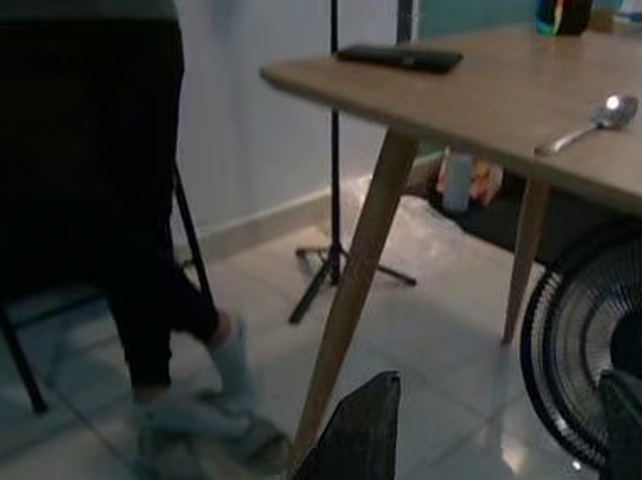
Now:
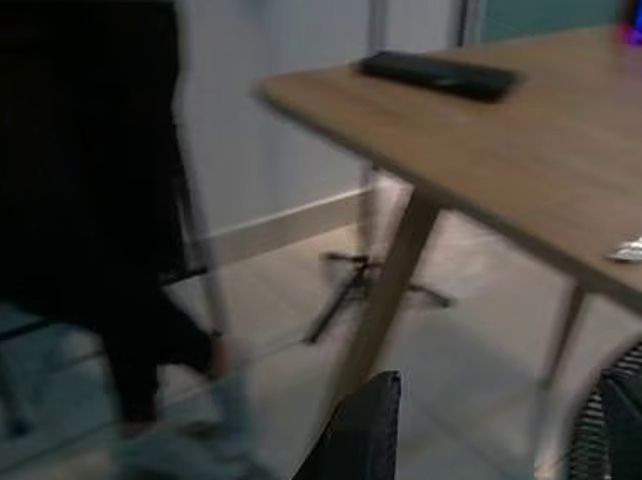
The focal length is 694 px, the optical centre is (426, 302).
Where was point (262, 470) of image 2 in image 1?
[263, 423]
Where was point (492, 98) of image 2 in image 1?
[443, 71]
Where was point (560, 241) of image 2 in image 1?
[500, 148]
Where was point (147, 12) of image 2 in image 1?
[158, 29]
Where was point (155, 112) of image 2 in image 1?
[161, 109]
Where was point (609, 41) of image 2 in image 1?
[530, 32]
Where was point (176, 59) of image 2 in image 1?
[176, 65]
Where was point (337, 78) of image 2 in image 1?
[319, 63]
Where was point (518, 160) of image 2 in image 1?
[466, 106]
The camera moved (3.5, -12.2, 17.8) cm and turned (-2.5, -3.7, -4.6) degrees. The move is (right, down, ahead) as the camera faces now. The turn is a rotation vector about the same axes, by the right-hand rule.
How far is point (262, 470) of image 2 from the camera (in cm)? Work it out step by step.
Match in image 1: (263, 423)
Lens distortion: small
Without the rotation = (263, 423) rotated by (2.5, 3.7, 4.6) degrees = (303, 379)
Disparity in y = 379 − 470 = -91 px
Pixels from centre = 379 − 302 = 77 px
Depth = (focal length × move down − pixels from centre × move ahead) / disparity = (694 × (-12.2) − 77 × 17.8) / (-91) = (-8466.8 − 1370.6) / (-91) = -9837.4 / (-91) = 108.1 cm
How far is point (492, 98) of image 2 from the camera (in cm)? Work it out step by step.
Match in image 1: (443, 71)
Lens distortion: small
Without the rotation = (443, 71) rotated by (2.5, 3.7, 4.6) degrees = (509, 40)
Disparity in y = 40 − 98 = -58 px
Pixels from centre = 40 − 302 = -262 px
Depth = (focal length × move down − pixels from centre × move ahead) / disparity = (694 × (-12.2) − (-262) × 17.8) / (-58) = (-8466.8 − (-4663.6)) / (-58) = -3803.2 / (-58) = 65.6 cm
